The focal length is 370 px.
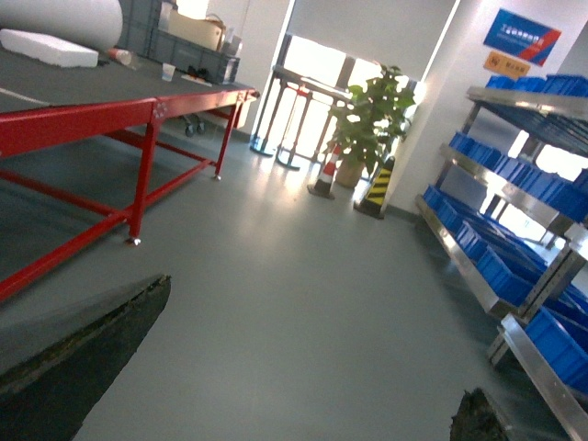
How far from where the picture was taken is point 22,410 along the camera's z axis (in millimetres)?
61

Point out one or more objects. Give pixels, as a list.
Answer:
- floor (294, 302)
- shelf (536, 204)

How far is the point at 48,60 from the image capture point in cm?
152.6

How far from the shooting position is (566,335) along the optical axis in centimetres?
165.2

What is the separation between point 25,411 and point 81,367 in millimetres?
11

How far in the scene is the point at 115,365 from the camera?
8.4cm

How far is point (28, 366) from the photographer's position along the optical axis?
6.1 centimetres

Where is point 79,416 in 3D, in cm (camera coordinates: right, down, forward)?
(-4.9, 4.1, 7.9)

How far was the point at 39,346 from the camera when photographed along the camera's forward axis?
6.4 cm

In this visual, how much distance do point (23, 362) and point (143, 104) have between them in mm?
1627

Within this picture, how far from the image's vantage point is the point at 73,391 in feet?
0.238

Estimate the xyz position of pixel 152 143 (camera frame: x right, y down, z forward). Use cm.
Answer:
(-69.5, -39.3, 168.5)

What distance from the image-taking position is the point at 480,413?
0.083 metres

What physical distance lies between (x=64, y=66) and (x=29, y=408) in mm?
1939
